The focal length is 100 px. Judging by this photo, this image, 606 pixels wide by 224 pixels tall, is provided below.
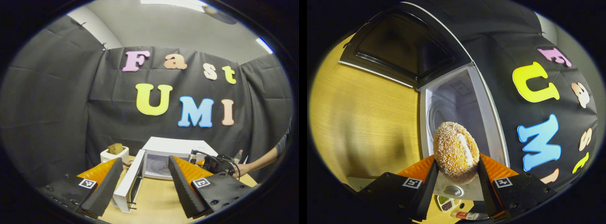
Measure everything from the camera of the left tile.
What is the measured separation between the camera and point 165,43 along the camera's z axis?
201.2 centimetres

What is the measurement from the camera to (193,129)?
0.90 metres

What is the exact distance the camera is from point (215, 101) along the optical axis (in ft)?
2.92

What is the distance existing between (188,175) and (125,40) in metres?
3.15

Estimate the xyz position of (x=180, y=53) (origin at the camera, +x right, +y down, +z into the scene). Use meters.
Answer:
(0.379, -0.797, 0.965)

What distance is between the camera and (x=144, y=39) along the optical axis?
1.94m

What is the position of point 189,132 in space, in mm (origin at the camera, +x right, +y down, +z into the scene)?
(394, 223, 896)

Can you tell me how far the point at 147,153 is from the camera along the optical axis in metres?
0.49

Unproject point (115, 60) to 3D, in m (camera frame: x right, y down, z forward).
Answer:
(-0.403, -0.709, 1.002)

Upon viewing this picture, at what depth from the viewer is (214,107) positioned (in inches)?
34.94

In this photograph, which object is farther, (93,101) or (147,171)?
(93,101)

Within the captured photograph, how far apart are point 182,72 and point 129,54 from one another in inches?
27.09

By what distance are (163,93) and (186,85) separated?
0.27m

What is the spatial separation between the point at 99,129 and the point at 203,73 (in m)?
1.29

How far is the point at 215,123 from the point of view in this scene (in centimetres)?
87.1

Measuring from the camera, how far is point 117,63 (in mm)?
994

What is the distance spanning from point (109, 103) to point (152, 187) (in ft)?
2.94

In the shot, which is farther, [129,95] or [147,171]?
[129,95]

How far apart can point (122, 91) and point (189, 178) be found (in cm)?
97.6

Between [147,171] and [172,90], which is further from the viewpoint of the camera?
[172,90]

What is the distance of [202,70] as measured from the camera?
92.1cm
